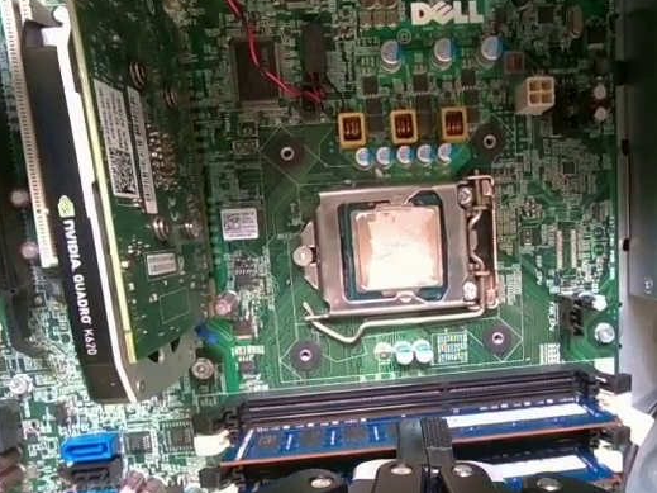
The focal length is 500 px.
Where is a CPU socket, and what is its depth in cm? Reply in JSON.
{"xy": [396, 250], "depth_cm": 18.5}
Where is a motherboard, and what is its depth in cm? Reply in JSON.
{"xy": [281, 194], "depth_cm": 18.4}
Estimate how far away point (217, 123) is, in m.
0.18
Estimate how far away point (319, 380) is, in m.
0.19
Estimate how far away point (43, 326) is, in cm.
18.3
